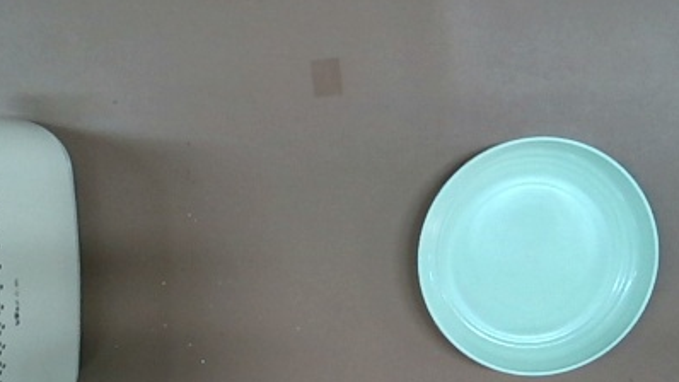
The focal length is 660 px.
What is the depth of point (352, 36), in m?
0.543
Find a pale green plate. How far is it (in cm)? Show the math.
Position in the image: (539, 348)
Opposite edges: (417, 256), (659, 256)
Apparent size = 659 − 417 = 242 px
Real size ≈ 20.1 cm
Depth = focal length × real size ÷ apparent size = 660 × 20.1 ÷ 242 = 54.8 cm
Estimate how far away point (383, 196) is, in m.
0.558
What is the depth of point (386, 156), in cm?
55.4
